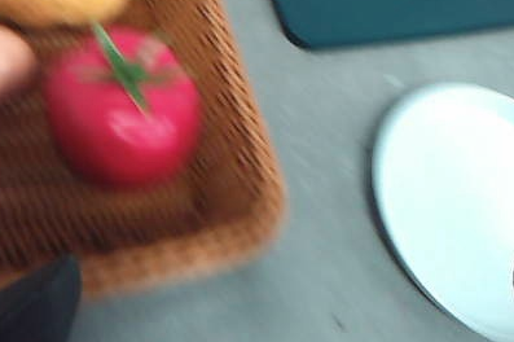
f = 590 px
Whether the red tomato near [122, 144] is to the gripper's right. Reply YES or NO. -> NO.
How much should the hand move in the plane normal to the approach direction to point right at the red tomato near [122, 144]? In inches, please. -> Left: 3.4 inches; down: 1.4 inches.
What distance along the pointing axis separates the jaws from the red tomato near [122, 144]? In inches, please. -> 6.2 inches.
